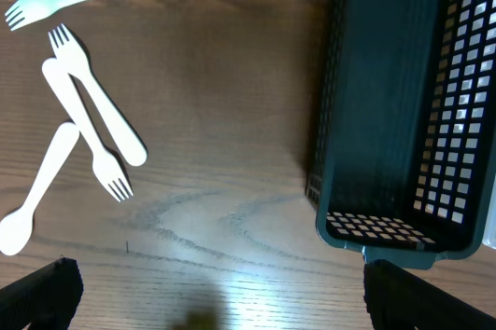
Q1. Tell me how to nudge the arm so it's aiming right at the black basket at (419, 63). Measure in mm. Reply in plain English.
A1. That's 201 millimetres to the right and 34 millimetres up.

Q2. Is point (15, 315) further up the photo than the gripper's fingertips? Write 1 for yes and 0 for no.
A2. 0.

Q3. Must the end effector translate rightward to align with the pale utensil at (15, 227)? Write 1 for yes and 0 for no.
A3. 0

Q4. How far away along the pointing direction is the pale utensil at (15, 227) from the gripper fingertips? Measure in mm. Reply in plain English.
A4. Approximately 190 millimetres.

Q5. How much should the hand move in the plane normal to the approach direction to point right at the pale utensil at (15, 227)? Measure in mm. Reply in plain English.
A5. To line the gripper up with the pale utensil at (15, 227) in its own frame, it should move 217 millimetres to the left and 127 millimetres down.

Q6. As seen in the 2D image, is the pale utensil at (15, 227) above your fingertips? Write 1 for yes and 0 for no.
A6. 1.

